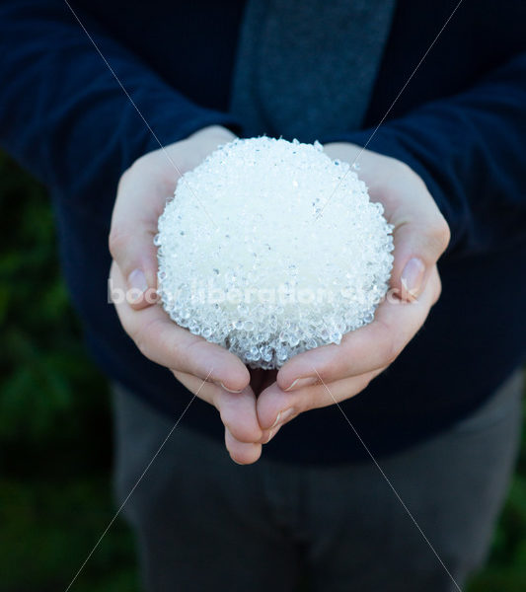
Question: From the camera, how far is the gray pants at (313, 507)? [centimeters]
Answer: 90.0

